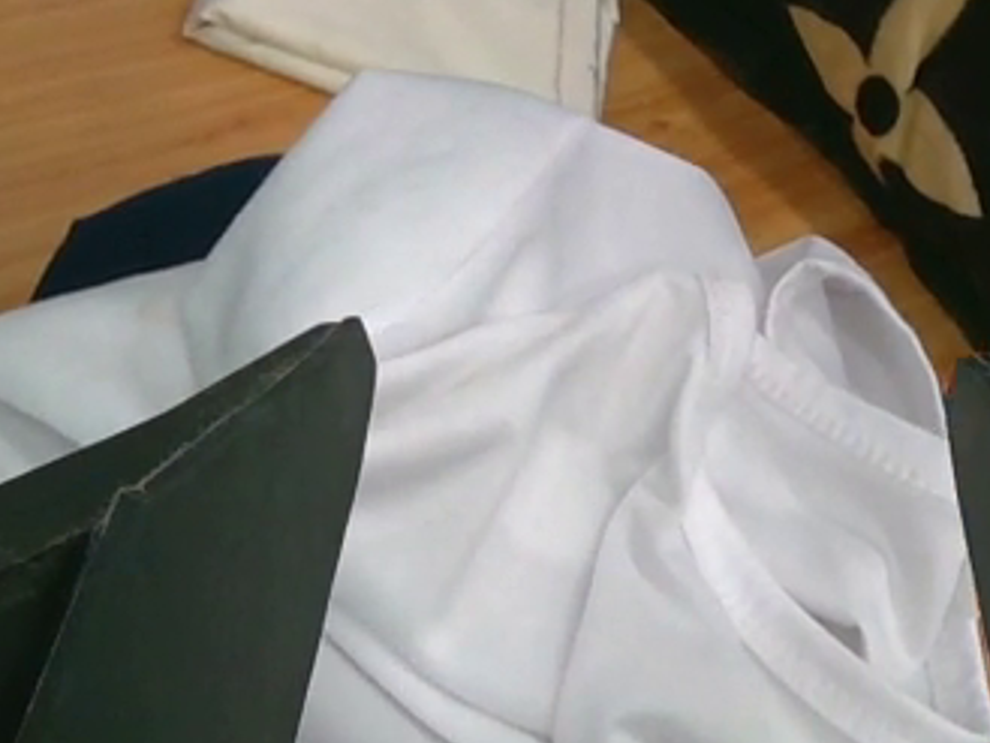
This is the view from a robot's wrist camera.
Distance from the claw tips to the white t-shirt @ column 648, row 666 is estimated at 4 in.
